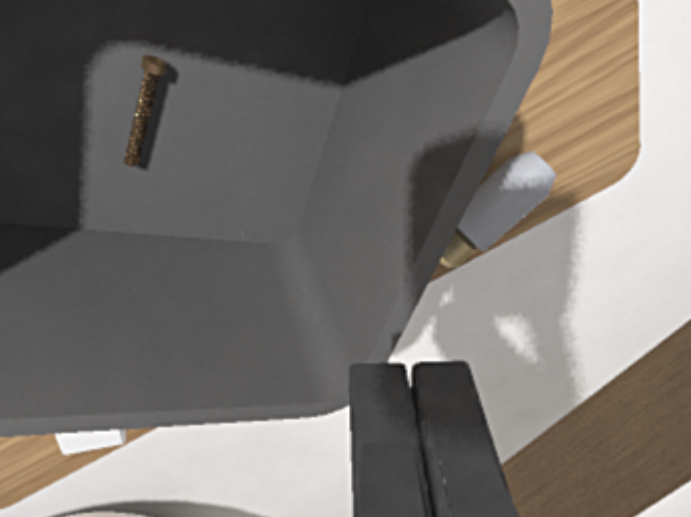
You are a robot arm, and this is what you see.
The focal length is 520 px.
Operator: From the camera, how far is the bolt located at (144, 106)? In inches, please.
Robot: ~5.3 inches
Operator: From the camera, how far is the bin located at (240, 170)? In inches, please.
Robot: ~6.3 inches
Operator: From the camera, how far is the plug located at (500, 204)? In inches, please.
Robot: ~7.2 inches
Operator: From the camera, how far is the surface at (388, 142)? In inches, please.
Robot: ~4.9 inches
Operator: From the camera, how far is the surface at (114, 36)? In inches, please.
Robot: ~5.0 inches
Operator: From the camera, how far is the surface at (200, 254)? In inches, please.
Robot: ~6.5 inches
